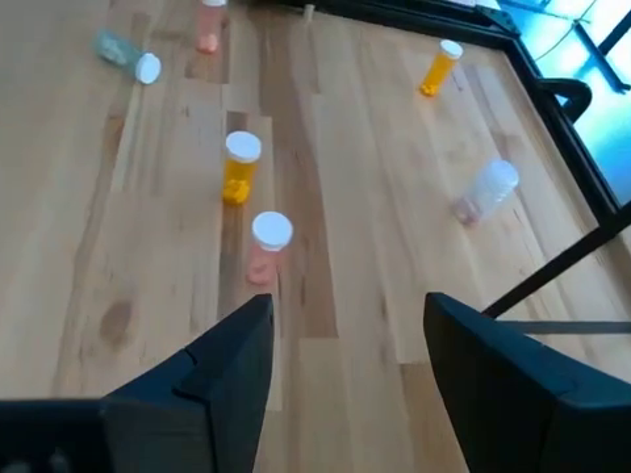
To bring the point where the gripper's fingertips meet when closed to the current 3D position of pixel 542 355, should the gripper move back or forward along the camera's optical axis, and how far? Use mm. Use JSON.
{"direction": "back", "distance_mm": 38}

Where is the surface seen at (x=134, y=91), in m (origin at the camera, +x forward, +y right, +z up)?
(0.394, -0.168, 0.135)

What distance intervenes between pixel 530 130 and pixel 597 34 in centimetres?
321.3

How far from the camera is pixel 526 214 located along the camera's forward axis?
440mm

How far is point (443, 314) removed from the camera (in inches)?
3.65

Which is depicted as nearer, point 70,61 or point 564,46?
point 70,61

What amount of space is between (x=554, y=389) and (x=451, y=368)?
3.0 cm

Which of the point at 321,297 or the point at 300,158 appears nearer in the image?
the point at 321,297

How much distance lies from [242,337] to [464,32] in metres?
0.651

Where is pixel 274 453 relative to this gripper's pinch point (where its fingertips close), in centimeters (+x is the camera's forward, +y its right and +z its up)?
(14.8, -3.6, -11.3)

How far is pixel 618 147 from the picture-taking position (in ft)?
7.298

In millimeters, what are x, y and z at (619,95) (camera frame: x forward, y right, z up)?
(2556, 1845, 858)

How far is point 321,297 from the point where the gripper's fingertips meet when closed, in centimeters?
21.8

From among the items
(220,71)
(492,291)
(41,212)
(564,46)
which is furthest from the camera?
(564,46)

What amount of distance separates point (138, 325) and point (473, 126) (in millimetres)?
421

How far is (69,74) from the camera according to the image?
385 mm

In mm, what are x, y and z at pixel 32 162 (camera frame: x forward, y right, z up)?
(325, -218, 57)

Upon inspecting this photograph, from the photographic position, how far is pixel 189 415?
5.2 centimetres

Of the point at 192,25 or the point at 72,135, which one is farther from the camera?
the point at 192,25

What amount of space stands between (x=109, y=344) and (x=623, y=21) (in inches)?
139.57

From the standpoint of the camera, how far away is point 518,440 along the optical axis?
6.7 cm

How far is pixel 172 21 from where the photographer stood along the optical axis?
0.466 metres

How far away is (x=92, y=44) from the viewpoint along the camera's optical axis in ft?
1.359

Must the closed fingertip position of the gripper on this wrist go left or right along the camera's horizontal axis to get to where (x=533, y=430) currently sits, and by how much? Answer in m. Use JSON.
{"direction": "right", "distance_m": 0.022}

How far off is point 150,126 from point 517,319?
1.179ft

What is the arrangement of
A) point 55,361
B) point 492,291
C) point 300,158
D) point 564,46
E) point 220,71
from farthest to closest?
1. point 564,46
2. point 220,71
3. point 300,158
4. point 492,291
5. point 55,361

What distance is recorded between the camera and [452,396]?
8.9 centimetres
